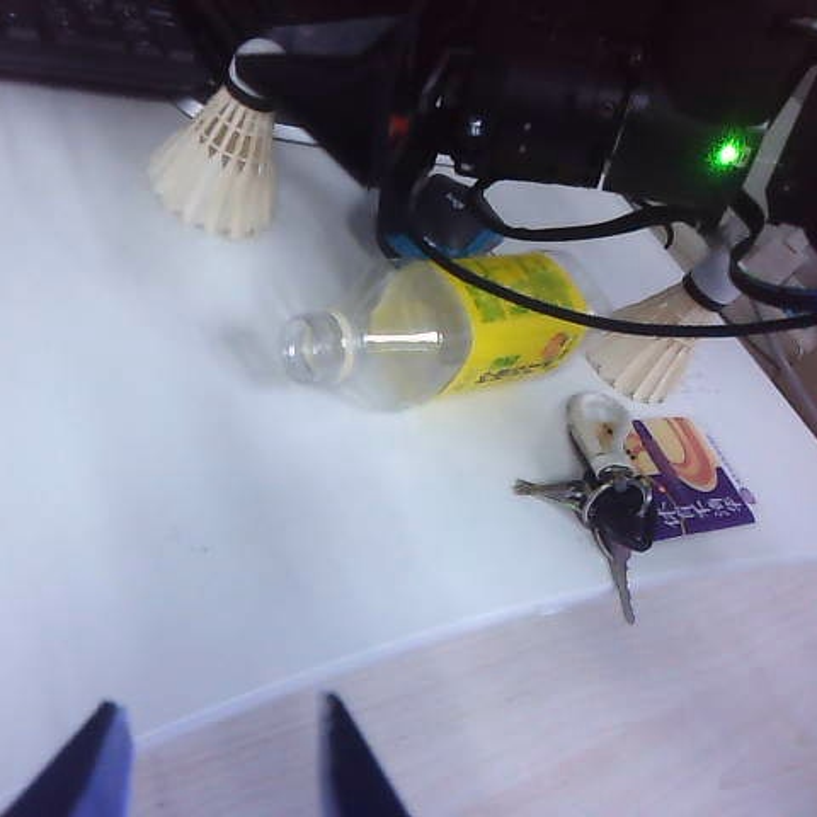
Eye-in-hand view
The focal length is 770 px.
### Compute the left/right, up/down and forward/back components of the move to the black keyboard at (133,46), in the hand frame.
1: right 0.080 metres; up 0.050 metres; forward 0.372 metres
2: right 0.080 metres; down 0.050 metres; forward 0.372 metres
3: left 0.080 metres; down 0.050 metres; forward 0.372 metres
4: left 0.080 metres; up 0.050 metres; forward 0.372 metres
4

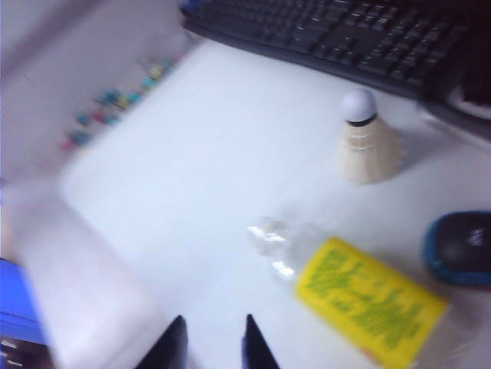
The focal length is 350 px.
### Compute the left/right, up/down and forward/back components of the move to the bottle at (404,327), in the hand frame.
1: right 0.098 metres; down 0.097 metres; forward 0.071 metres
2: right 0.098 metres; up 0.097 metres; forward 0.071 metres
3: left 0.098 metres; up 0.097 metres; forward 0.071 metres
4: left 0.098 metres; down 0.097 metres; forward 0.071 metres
1

